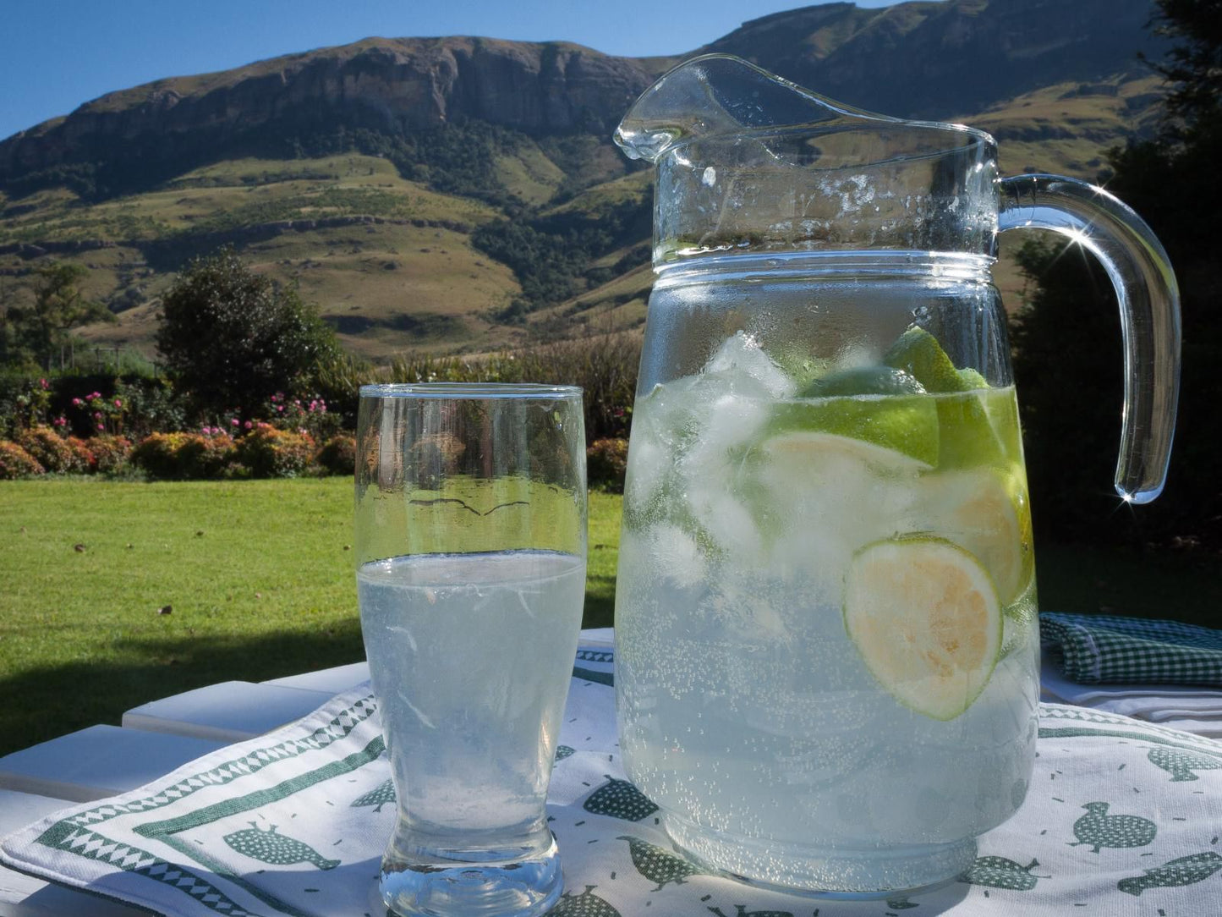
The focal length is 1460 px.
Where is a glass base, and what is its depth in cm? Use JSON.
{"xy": [824, 862], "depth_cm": 40.2}
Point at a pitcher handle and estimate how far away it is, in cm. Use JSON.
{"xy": [1134, 302], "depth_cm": 46.2}
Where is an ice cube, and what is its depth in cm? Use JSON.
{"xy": [748, 370], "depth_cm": 42.5}
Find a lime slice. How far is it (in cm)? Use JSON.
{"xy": [923, 623], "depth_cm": 39.6}
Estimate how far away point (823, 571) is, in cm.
40.2
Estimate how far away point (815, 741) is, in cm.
39.9
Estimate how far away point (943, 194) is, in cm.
42.4
